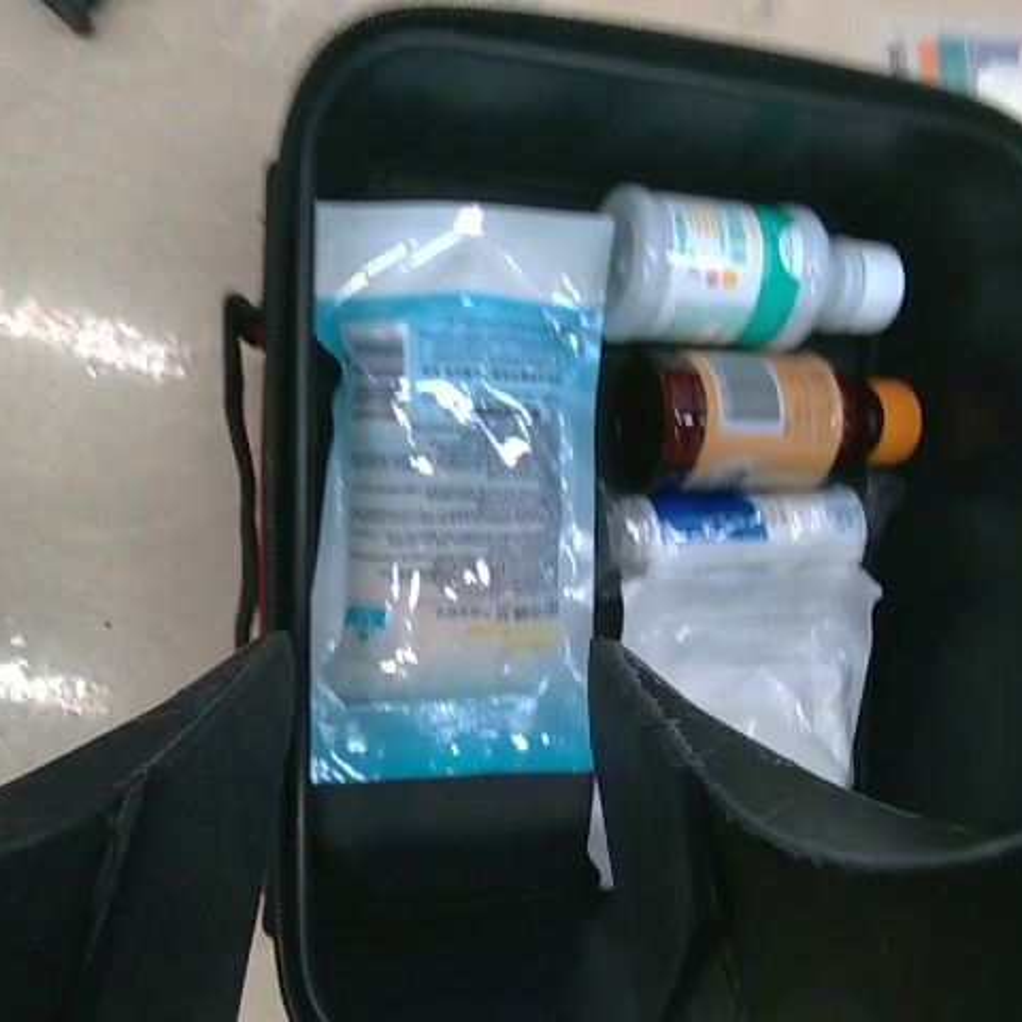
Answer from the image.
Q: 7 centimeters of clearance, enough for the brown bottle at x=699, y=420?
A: Yes.
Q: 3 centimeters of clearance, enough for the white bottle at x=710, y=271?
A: No.
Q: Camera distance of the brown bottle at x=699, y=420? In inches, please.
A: 9.5 inches.
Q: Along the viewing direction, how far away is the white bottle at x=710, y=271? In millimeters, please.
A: 242 millimeters.
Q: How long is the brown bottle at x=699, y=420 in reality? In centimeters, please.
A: 10.5 centimeters.
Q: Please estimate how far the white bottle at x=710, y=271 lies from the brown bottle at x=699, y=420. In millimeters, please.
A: 44 millimeters.
